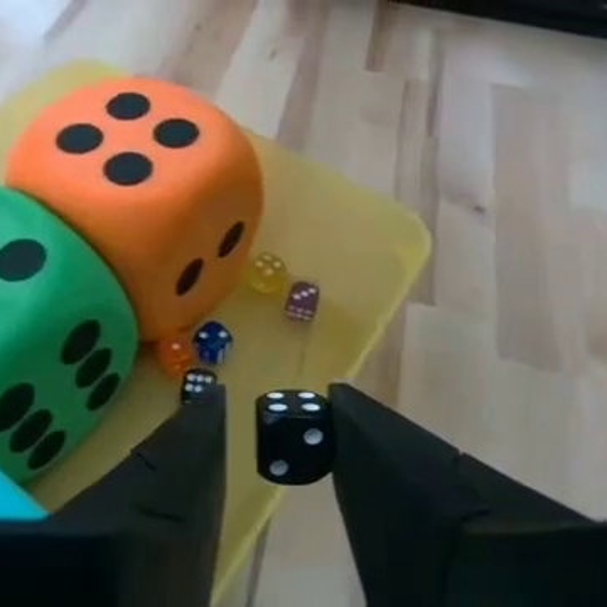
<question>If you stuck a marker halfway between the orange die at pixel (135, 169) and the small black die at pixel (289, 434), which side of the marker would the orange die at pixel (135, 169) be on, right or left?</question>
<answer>Left</answer>
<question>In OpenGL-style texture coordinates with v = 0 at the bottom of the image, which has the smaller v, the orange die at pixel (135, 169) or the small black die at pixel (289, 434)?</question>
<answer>The small black die</answer>
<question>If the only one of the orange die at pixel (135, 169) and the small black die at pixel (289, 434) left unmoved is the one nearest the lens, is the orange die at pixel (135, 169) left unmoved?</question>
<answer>No</answer>
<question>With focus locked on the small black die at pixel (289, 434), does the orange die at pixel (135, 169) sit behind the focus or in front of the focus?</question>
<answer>Behind the focus</answer>
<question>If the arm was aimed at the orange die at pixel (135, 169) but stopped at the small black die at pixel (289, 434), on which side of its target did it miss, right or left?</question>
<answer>Right</answer>
